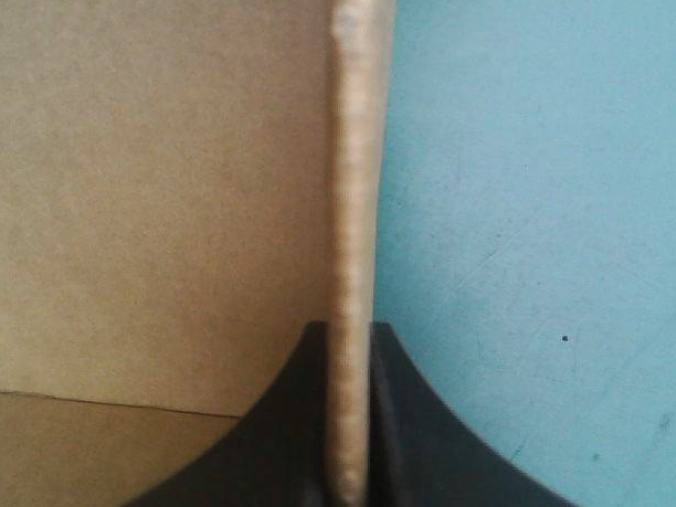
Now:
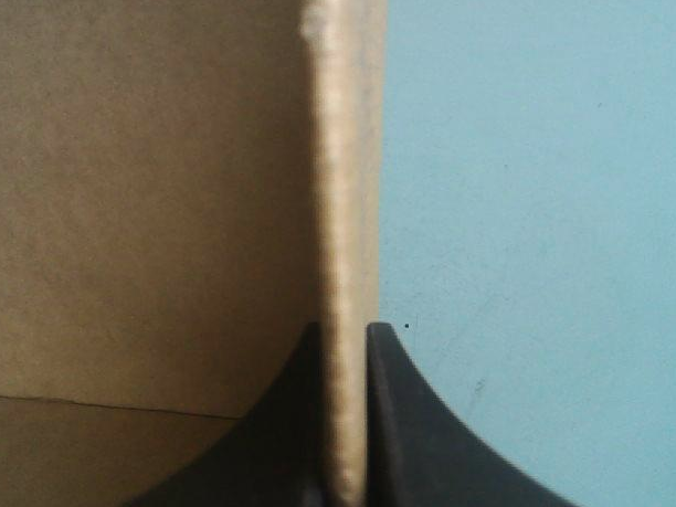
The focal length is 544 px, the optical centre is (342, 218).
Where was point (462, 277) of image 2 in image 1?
[642, 280]
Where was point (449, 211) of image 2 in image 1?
[624, 194]
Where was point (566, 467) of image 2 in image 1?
out of view
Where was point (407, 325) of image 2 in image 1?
[565, 337]
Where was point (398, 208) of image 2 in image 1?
[554, 190]
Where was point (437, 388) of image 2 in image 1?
[606, 419]
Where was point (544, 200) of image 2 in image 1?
out of view
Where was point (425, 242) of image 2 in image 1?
[591, 234]
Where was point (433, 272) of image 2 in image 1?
[602, 272]
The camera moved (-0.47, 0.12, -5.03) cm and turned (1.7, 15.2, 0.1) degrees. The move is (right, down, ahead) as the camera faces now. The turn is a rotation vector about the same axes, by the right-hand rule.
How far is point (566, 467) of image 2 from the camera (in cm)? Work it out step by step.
Match in image 1: out of view, so can't triangulate
Estimated depth ~ 35.7 cm
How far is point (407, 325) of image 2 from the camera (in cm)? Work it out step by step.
Match in image 1: (565, 337)
Lens distortion: small
Corrected for the turn = (565, 337) rotated by (-1.7, -15.2, -0.1) degrees = (411, 345)
Disparity in y = 345 - 325 = 20 px
Pixels from centre = 345 - 218 = 127 px
Depth = (focal length * move down - pixels from centre * move ahead) / disparity = (544 * 0.12 - 127 * (-5.03)) / 20 = (65.28 - (-638.81)) / 20 = 704.09 / 20 = 35.2 cm
